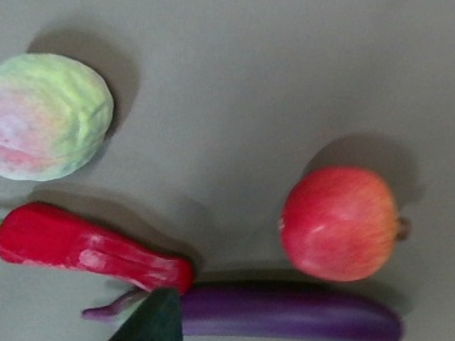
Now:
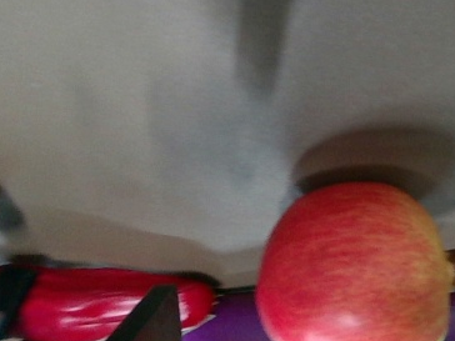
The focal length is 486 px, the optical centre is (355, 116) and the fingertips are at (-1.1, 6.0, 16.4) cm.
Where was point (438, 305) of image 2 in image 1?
[389, 237]
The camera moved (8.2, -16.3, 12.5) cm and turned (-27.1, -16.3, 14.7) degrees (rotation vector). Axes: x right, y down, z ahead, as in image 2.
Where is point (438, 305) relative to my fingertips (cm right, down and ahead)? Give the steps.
Same point in image 1: (389, 237)
Lens distortion: small
Corrected for the turn = (389, 237) rotated by (27.1, 16.3, -14.7) degrees = (537, -29)
Shift in y = -29 - 305 = -334 px
Pixels from centre = -29 - 116 = -145 px
Depth = (focal length · move down - pixels from centre · move ahead) / shift = (486 · (-16.3) - (-145) · 12.5) / (-334) = (-7921.8 - (-1812.5)) / (-334) = -6109.3 / (-334) = 18.3 cm
Right of the camera = (x - centre x) · depth / focal length = (438 - 355) · 18.3 / 486 = 3.1 cm
Down from the camera = (y - centre y) · depth / focal length = (305 - 116) · 18.3 / 486 = 7.1 cm
From the fingertips = (right, down, depth) - fingertips = (3.1, 7.1, 18.3) - (-1.1, 6.0, 16.4) = (4.2, 1.1, 1.9) cm
Between the fingers? no
